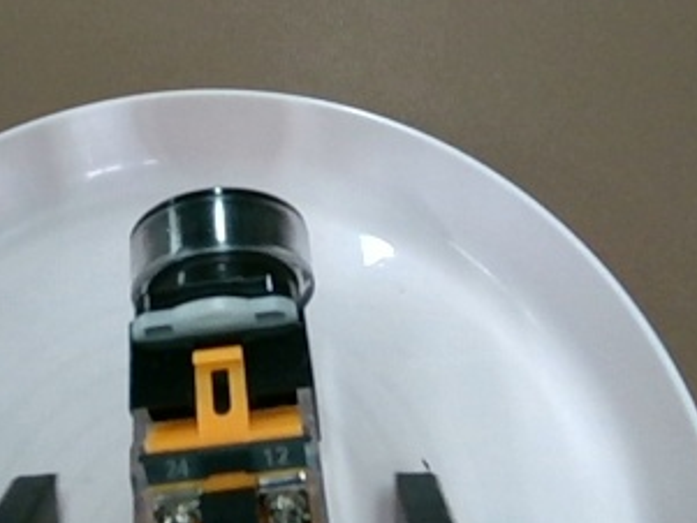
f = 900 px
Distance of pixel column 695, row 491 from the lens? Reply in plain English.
The depth is 163 mm.
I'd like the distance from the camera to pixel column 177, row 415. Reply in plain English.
It's about 155 mm away.
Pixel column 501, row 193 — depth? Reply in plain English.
Maybe 189 mm.
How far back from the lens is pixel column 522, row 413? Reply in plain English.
173 mm, roughly.
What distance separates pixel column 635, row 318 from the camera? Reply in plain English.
It's about 178 mm away.
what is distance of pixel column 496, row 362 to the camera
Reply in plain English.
177 mm or so.
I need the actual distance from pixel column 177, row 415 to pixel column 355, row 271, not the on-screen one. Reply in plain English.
Close to 51 mm.
